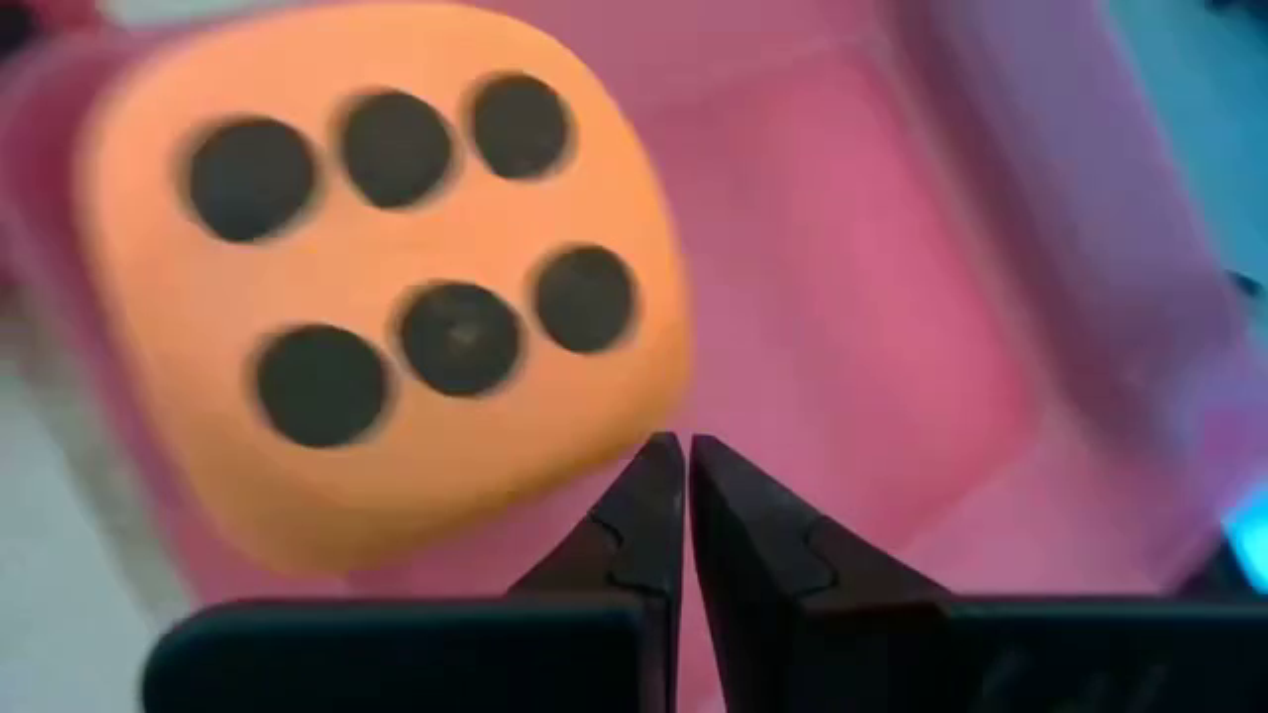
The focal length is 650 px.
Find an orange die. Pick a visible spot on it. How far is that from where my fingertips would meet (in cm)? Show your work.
Where the fingertips would meet: at (693, 462), depth ≈ 10.9 cm
Orange die: at (377, 220), depth ≈ 8.8 cm
Ahead = object depth - fingertip depth = 8.8 - 10.9 = -2.1 cm
Right of the fingertips ≈ -4.5 cm
Down from the fingertips ≈ -3.7 cm
Total distance = √(ahead² + right² + down²) = √((-2.1)² + (-4.5)² + (-3.7)²) = 6.2 cm
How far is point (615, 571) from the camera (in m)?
0.062
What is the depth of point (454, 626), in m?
0.035
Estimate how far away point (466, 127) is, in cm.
9.4
